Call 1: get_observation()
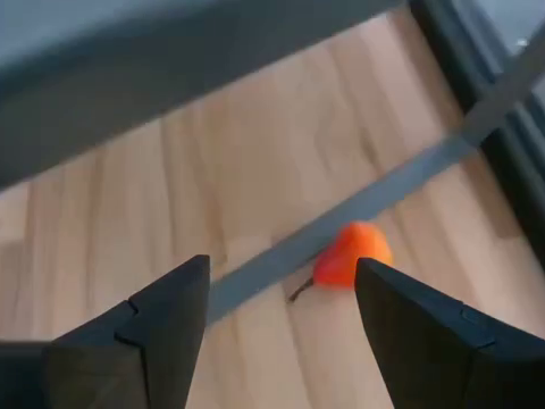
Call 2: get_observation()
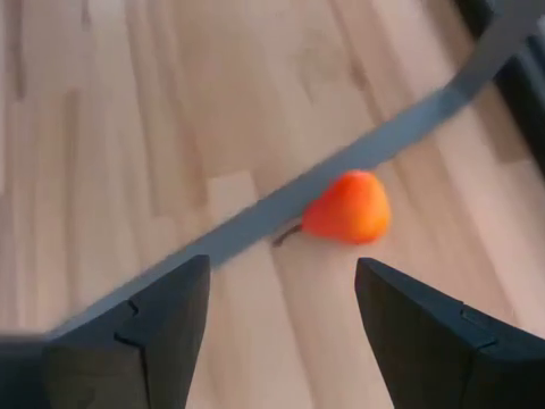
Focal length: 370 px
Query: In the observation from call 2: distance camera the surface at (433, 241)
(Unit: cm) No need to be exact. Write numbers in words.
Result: Seventeen centimetres.
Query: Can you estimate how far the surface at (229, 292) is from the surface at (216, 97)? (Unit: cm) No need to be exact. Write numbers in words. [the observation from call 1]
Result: Eleven centimetres.
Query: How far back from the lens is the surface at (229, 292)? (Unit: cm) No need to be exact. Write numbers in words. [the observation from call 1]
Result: Seventeen centimetres.
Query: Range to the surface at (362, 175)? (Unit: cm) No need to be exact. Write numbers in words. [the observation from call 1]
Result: Twenty centimetres.
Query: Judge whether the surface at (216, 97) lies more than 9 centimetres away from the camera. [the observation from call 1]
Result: Yes.
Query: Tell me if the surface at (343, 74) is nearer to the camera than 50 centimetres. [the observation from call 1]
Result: Yes.
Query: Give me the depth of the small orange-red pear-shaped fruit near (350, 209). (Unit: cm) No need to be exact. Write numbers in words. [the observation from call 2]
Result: Fifteen centimetres.
